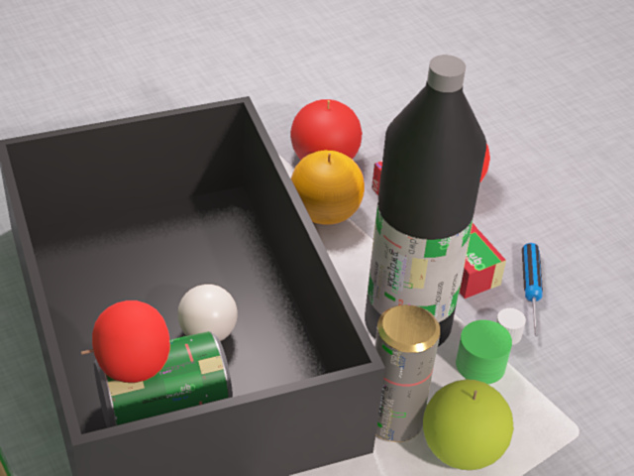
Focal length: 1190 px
need distance the cap near (512, 322) to the cylinder near (483, 351)
A) 0.03 m
B) 0.04 m
C) 0.06 m
D) 0.02 m
Answer:
C
Checking: how far is the screwdriver near (532, 277) from my camera right now?
A) 0.41 m
B) 1.22 m
C) 0.71 m
Answer:
B
What's the range from the camera to the cylinder near (483, 351)?
A) 10.30 m
B) 2.34 m
C) 1.11 m
D) 4.91 m
Answer:
C
2 m: is the cap near (512, 322) farther than that from the camera?
A) No
B) Yes
Answer:
A
Tell me the distance between the camera and the ball near (207, 311).
A) 0.56 m
B) 1.11 m
Answer:
B
What is the depth value of the spot at pixel (207, 136)?
A) 2.73 m
B) 1.25 m
Answer:
B
